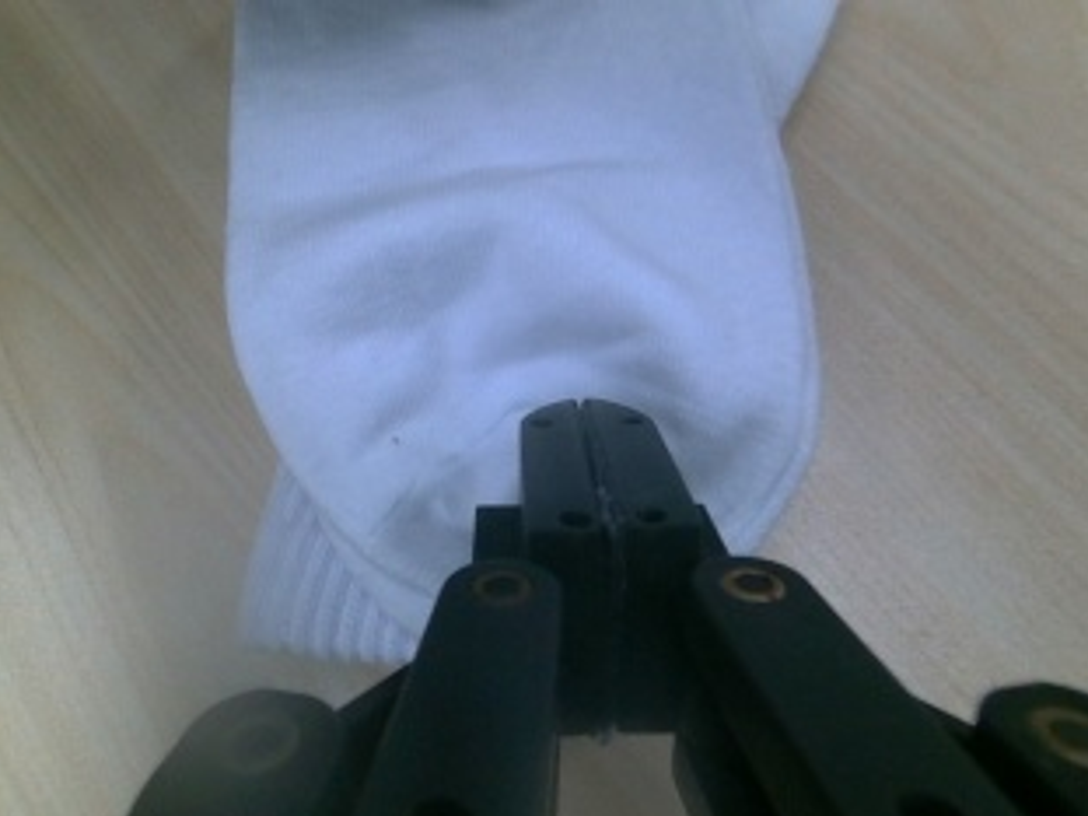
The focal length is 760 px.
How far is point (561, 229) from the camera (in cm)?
11.7
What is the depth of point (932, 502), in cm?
12.1
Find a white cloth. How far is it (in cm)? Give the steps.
Pixel: (516, 243)
Opposite edges: (232, 330), (809, 330)
Apparent size = 809 - 232 = 577 px
Actual size ≈ 9.2 cm
Distance from the camera = focal length * actual size / apparent size = 760 * 9.2 / 577 = 12.1 cm
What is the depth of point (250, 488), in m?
0.134
